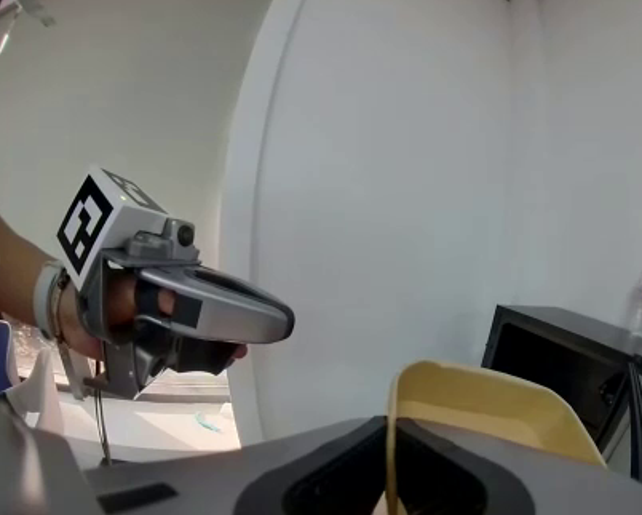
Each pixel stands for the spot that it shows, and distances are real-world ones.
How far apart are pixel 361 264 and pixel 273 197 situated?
33.9 centimetres

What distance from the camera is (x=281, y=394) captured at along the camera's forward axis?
0.78 meters

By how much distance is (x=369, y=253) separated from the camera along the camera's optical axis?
788 millimetres

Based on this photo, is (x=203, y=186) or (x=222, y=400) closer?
(x=203, y=186)

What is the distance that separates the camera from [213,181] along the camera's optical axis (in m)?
0.89

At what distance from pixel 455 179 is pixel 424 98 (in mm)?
323

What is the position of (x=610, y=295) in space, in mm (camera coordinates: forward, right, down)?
(375, 826, 63)

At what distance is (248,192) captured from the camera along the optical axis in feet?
2.37

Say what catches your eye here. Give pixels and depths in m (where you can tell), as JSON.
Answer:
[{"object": "container", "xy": [492, 407], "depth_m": 0.112}, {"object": "fridge", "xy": [564, 359]}]

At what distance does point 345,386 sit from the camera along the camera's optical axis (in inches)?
31.81

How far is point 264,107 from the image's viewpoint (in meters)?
0.71

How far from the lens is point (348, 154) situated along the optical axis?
76.2 centimetres

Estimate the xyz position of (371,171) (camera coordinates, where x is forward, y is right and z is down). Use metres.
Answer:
(0.773, 0.151, -0.280)

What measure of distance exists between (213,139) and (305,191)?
434 mm

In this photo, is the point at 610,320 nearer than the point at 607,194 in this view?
Yes

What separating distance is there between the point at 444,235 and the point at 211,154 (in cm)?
89.2

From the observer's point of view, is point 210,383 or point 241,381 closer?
point 241,381

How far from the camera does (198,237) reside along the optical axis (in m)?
0.90
